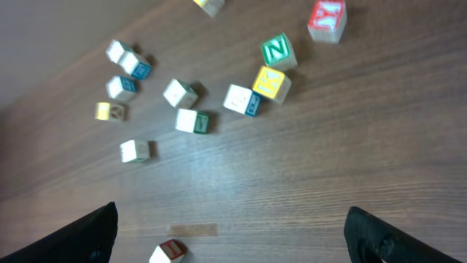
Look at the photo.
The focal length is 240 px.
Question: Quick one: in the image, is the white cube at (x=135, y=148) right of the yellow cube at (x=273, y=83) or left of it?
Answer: Left

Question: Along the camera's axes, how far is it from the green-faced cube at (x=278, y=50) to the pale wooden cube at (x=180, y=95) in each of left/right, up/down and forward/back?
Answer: Left 12.4 centimetres, down 4.1 centimetres, forward 6.4 centimetres

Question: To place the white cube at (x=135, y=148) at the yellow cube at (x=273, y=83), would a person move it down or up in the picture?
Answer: Up

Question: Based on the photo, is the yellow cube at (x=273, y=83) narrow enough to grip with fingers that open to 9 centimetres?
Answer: Yes

